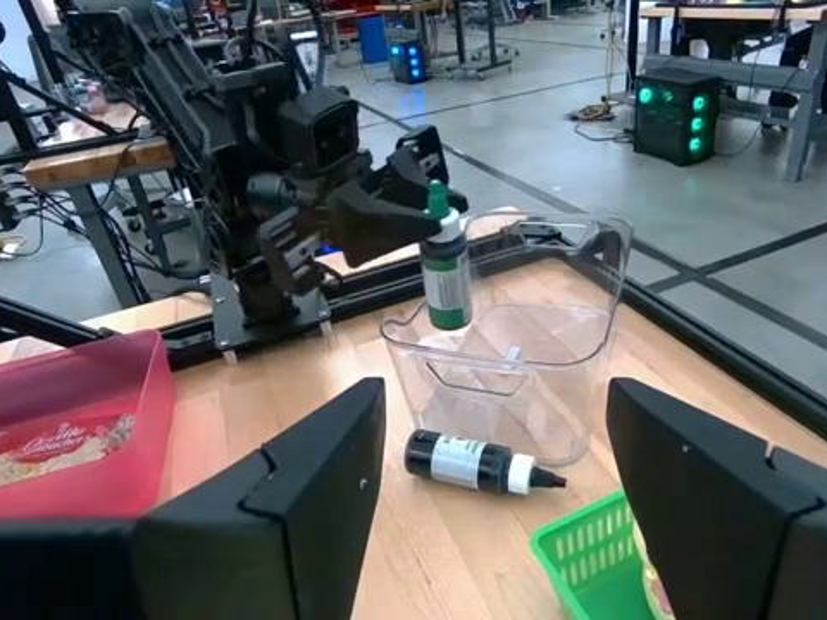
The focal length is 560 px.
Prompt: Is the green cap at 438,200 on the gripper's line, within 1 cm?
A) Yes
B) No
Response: B

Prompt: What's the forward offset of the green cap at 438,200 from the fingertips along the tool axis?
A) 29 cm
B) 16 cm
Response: A

